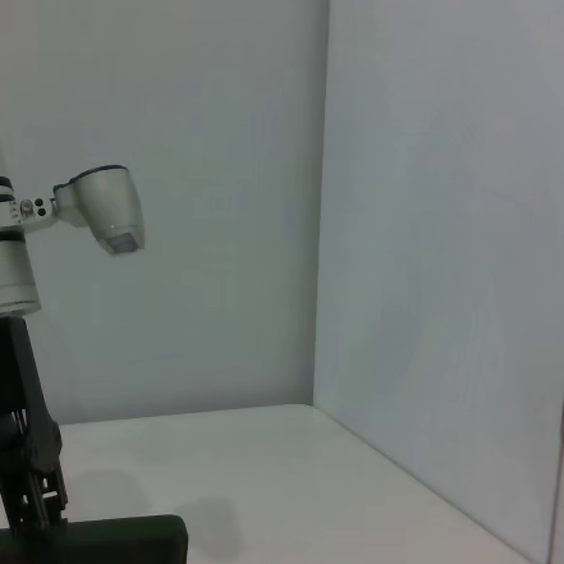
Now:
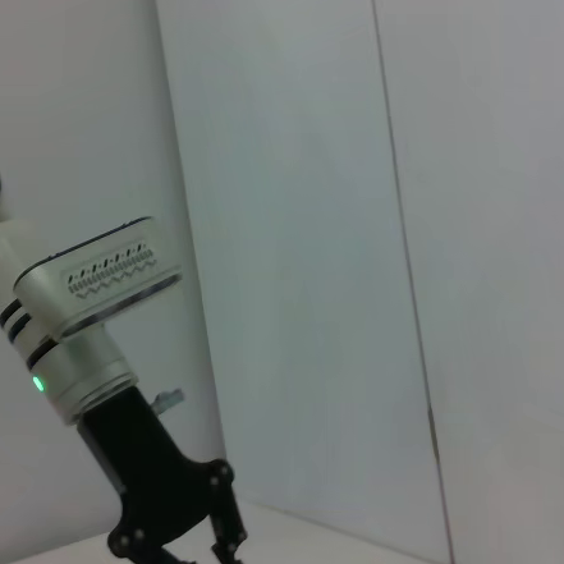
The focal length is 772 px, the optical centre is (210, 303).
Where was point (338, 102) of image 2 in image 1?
out of view
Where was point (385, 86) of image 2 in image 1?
out of view
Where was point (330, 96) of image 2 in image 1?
out of view
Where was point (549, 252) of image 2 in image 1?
out of view
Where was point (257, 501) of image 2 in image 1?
[337, 422]
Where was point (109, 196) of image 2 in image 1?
[231, 37]
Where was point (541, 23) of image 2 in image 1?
out of view
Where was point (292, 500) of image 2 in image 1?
[374, 433]
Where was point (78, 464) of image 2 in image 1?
[146, 340]
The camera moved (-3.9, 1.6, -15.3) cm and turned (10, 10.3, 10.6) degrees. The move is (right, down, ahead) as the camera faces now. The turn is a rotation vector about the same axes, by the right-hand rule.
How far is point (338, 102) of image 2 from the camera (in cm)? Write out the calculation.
Same point in image 1: out of view, so can't triangulate
Depth: about 78.8 cm
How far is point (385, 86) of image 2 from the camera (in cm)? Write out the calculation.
Same point in image 1: out of view, so can't triangulate
Depth: about 72.5 cm
